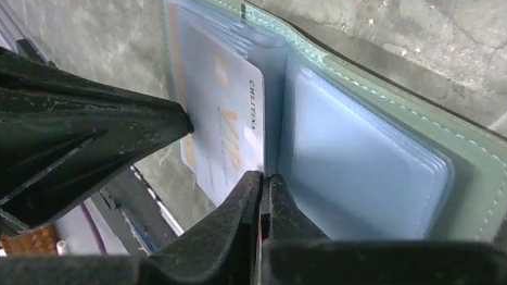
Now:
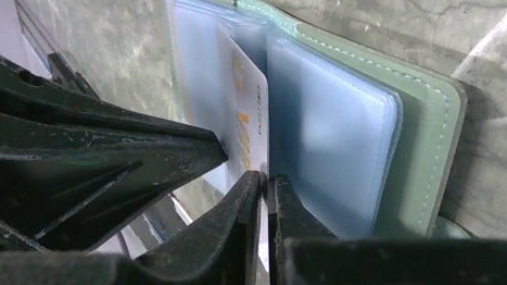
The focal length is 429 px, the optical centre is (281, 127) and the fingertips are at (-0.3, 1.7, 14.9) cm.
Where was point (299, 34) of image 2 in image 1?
[325, 66]
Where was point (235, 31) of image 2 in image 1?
[247, 51]
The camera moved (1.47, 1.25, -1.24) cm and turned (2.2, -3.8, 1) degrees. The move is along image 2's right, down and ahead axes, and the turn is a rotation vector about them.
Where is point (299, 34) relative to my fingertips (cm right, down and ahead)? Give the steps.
Same point in image 1: (325, 66)
Lens distortion: small
Without the rotation = (325, 66) rotated by (-2.2, 3.8, -1) degrees = (353, 81)
Disparity in x = 353 - 299 = 54 px
Pixels from centre = 353 - 281 = 72 px
Depth = (focal length * move right - pixels from centre * move ahead) / disparity = (429 * 1.47 - 72 * (-1.24)) / 54 = (630.63 - (-89.28)) / 54 = 719.91 / 54 = 13.3 cm
Right of the camera = (x - centre x) * depth / focal length = (299 - 281) * 13.3 / 429 = 0.6 cm
Down from the camera = (y - centre y) * depth / focal length = (34 - 127) * 13.3 / 429 = -2.9 cm
Offset = (right, down, depth) - fingertips = (0.6, -2.9, 13.3) - (-0.3, 1.7, 14.9) = (0.9, -4.6, -1.6) cm
Between the fingers? no
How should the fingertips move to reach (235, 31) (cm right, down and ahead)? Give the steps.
Same point in image 1: (247, 51)
Lens distortion: small
Without the rotation = (247, 51) rotated by (-2.2, 3.8, -1) degrees = (274, 68)
Disparity in x = 274 - 235 = 39 px
Pixels from centre = 274 - 281 = -7 px
Depth = (focal length * move right - pixels from centre * move ahead) / disparity = (429 * 1.47 - (-7) * (-1.24)) / 39 = (630.63 - 8.68) / 39 = 621.95 / 39 = 15.9 cm
Right of the camera = (x - centre x) * depth / focal length = (235 - 281) * 15.9 / 429 = -1.7 cm
Down from the camera = (y - centre y) * depth / focal length = (31 - 127) * 15.9 / 429 = -3.6 cm
Offset = (right, down, depth) - fingertips = (-1.7, -3.6, 15.9) - (-0.3, 1.7, 14.9) = (-1.4, -5.3, 1.0) cm
Between the fingers? no
